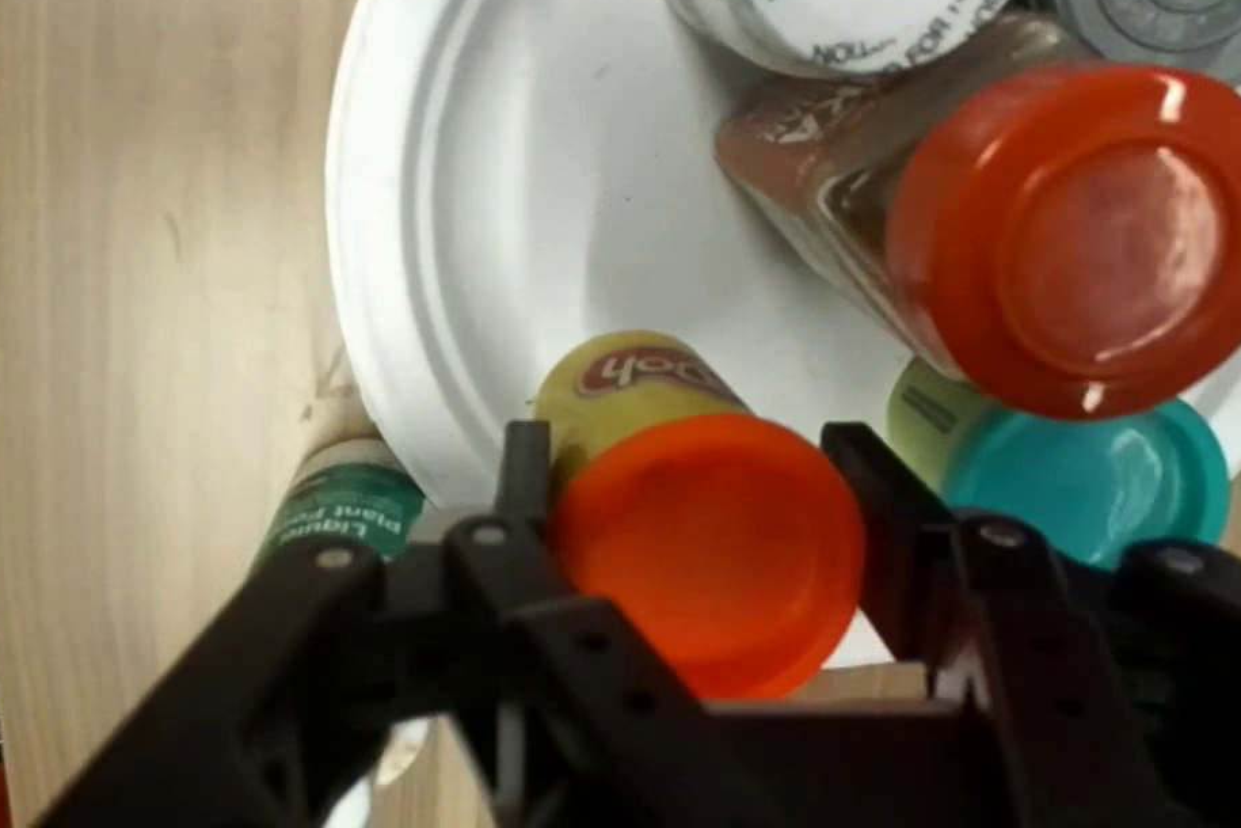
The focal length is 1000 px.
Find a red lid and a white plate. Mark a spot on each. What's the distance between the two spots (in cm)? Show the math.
Red lid: pixel (1091, 215), depth ≈ 11.5 cm
White plate: pixel (541, 221), depth ≈ 22.4 cm
Offset in the image plane ≈ 6.1 cm
Depth offset = 22.4 − 11.5 = 10.9 cm
Distance = √(offset in the image plane² + depth offset²) = √(6.1² + 10.9²) = 12.5 cm
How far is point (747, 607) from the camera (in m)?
0.15
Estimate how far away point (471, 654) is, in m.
0.12
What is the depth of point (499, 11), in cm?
20.4
